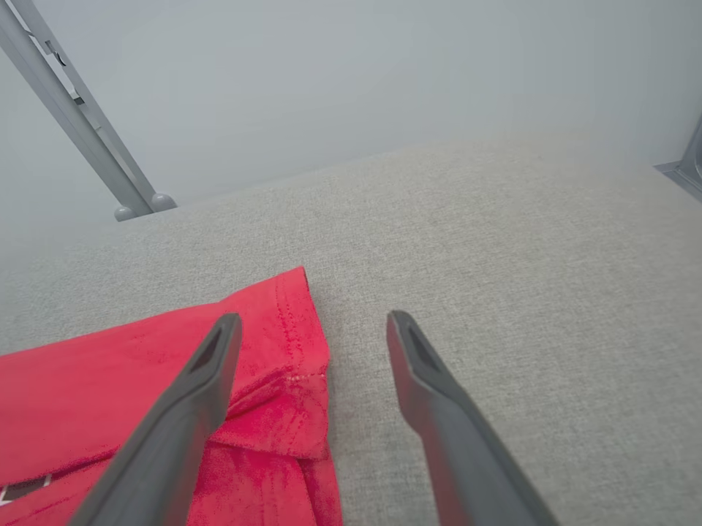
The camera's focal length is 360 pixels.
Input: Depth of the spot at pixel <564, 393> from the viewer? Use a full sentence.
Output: The distance between the lens and the spot at pixel <564, 393> is 15.2 centimeters.
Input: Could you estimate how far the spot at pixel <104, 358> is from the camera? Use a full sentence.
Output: The spot at pixel <104, 358> is at a depth of 18.2 centimeters.
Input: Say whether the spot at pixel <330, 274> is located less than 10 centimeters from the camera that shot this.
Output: no
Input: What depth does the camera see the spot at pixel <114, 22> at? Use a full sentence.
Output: The spot at pixel <114, 22> appears at a camera distance of 46.9 centimeters.
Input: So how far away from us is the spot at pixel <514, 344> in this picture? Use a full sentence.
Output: From where the picture was taken, the spot at pixel <514, 344> is about 17.2 centimeters away.
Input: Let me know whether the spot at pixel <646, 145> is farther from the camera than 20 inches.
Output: yes
